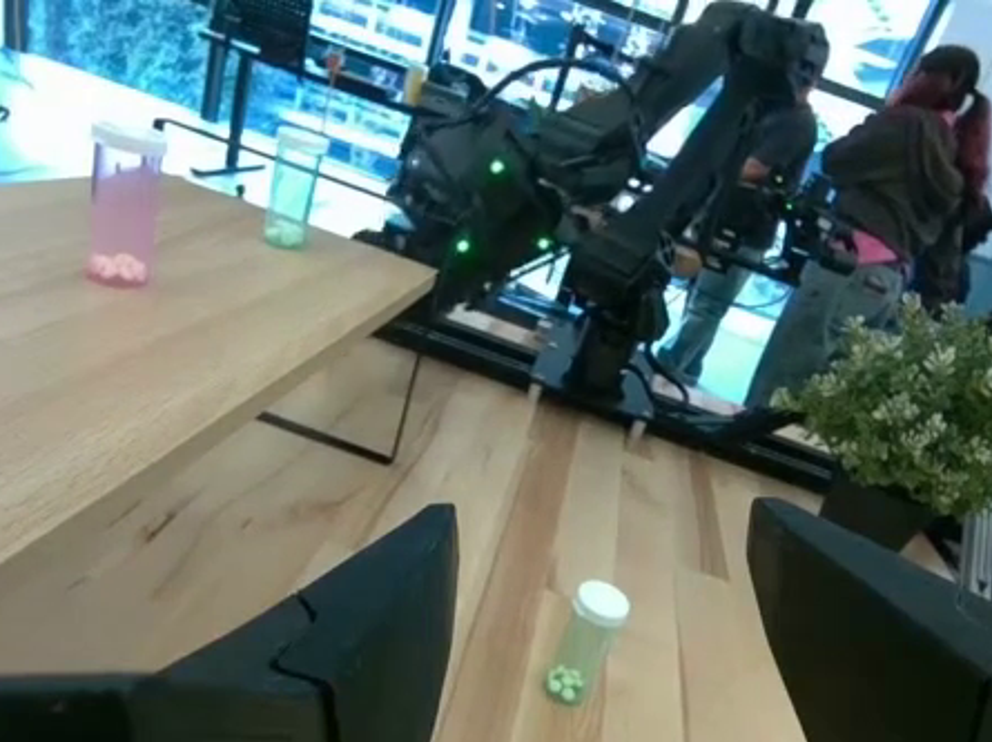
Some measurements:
**gripper needs to close in on the white cap at (600, 602) — up or down in the frame?
(A) down
(B) up**
A

**Going by the photo, to move the white cap at (600, 602) to where the pink white-capped bottle is, would you go right or left?
(A) right
(B) left**
B

**which way does the pink white-capped bottle move in the image to get to the white cap at (600, 602), up or down?
(A) down
(B) up**
A

